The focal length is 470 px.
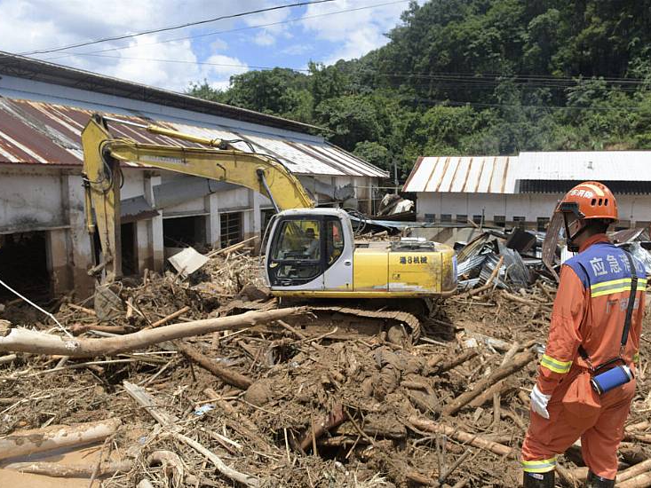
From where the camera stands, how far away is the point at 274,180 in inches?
320

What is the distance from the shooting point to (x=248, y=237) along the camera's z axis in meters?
16.1

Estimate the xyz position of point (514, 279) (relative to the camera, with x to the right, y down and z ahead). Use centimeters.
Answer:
(457, 87, 1113)

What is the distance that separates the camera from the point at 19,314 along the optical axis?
8.79 meters

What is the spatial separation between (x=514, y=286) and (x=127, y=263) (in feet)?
32.0

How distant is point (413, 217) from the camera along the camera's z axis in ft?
73.6

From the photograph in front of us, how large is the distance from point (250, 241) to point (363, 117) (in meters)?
21.2

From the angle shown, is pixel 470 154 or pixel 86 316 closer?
pixel 86 316

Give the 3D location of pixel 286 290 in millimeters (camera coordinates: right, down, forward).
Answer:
(-613, 735, 7379)

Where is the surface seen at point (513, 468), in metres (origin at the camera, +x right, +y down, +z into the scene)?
(1.69, 2.02, 4.13)

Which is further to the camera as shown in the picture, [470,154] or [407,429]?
[470,154]

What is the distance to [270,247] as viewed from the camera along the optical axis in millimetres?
7308

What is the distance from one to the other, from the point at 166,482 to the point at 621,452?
419cm

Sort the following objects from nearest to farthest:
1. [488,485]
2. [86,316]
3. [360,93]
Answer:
[488,485], [86,316], [360,93]

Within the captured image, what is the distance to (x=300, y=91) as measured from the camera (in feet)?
159

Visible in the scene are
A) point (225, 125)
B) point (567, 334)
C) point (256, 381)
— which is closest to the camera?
point (567, 334)

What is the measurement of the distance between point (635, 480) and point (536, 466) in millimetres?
1407

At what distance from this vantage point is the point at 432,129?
131 ft

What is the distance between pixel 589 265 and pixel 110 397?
5.27 m

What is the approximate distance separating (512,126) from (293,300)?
3351 centimetres

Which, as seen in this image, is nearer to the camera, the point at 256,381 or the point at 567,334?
the point at 567,334

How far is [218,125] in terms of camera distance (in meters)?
19.3

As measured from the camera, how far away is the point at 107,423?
4.96m
